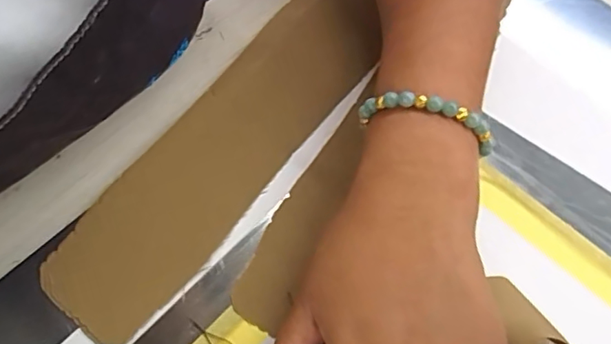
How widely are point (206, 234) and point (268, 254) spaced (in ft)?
0.117

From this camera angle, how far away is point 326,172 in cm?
32.2

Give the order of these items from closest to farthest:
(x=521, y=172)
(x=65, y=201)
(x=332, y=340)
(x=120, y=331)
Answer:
(x=332, y=340) < (x=120, y=331) < (x=65, y=201) < (x=521, y=172)

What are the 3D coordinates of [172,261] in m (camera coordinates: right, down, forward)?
(-0.071, 0.048, 0.286)

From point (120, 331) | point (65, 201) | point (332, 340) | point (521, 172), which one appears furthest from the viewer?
point (521, 172)

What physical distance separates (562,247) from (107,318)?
249mm

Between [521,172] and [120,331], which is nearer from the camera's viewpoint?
[120,331]

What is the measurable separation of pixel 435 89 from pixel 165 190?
0.152m

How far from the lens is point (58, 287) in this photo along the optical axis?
267 millimetres

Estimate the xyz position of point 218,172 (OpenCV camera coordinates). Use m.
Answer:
(-0.051, 0.000, 0.313)

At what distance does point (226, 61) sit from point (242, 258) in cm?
13.5

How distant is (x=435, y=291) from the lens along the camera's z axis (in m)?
0.238

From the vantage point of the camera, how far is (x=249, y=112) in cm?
33.3

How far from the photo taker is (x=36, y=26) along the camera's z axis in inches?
8.51

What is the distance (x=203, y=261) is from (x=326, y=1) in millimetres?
200

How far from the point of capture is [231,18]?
1.203 ft

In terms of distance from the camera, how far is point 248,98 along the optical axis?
0.337 meters

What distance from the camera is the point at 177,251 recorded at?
0.946 feet

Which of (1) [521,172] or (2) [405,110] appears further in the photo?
(1) [521,172]

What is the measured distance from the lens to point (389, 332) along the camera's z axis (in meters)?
0.233

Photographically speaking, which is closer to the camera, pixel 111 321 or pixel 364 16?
pixel 111 321

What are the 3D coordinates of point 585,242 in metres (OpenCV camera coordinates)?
(0.152, 0.038, 0.332)
